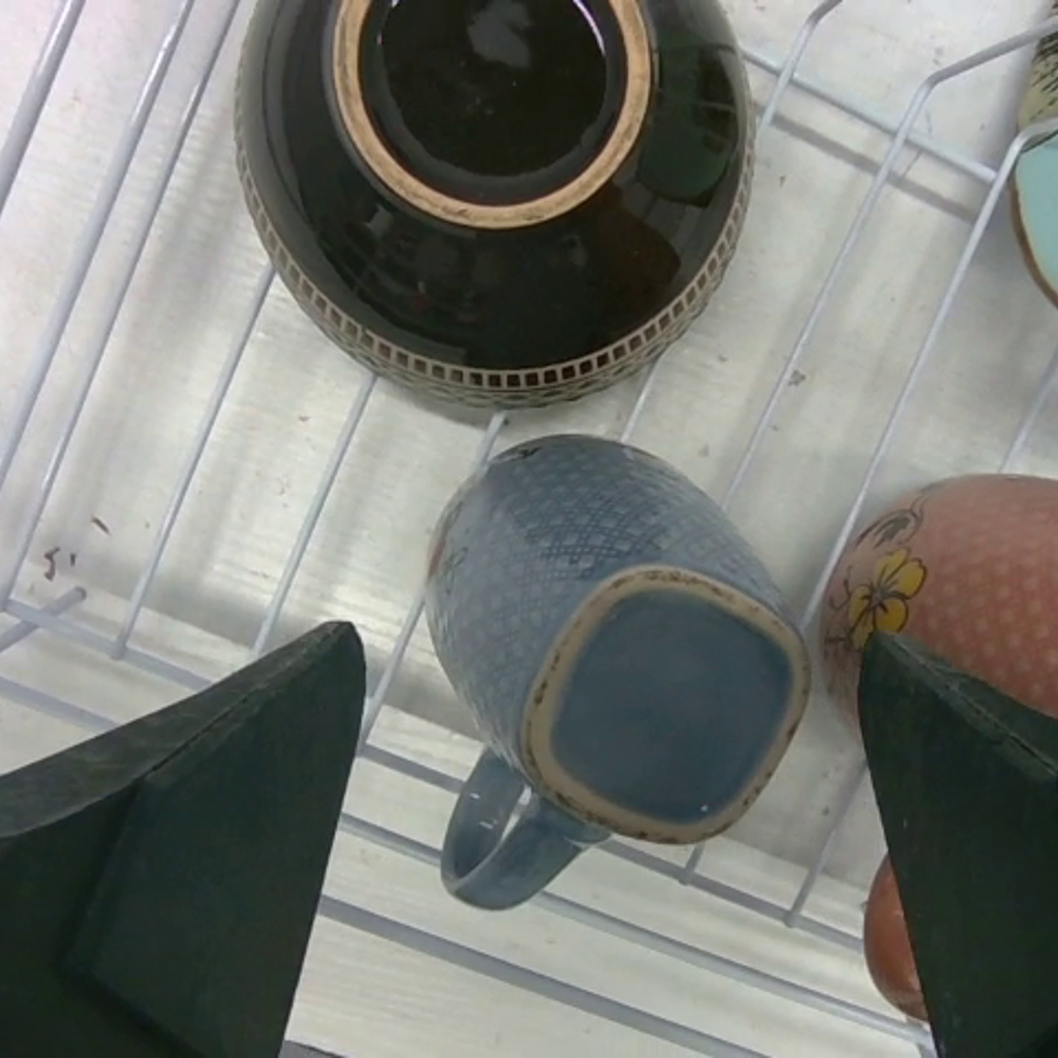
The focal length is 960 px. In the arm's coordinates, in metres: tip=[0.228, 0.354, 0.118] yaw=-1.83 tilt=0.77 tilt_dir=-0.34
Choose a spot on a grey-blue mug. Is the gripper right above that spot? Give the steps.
Grey-blue mug: at (618, 644)
Where the gripper would land: (608, 645)
Offset right in the picture ≈ 0.001 m
Offset up in the picture ≈ 0.002 m
Picture right, in the arm's axes = (cos(yaw), sin(yaw)) = (cos(-1.83), sin(-1.83)) = (-0.256, -0.967)
Picture up, in the arm's axes = (-sin(yaw), cos(yaw)) = (0.967, -0.256)
Move = offset right × picture right + offset up × picture up = 0.001 × (-0.256, -0.967) + 0.002 × (0.967, -0.256) = (0.002, -0.001) m
New position = tip + move = (0.228, 0.354) + (0.002, -0.001) = (0.230, 0.353) m
Distance to move = √(0.002² + (-0.001)²) = 0.002 m
Lined up (within 0.02 m)? 0.002 < 0.02, so yes
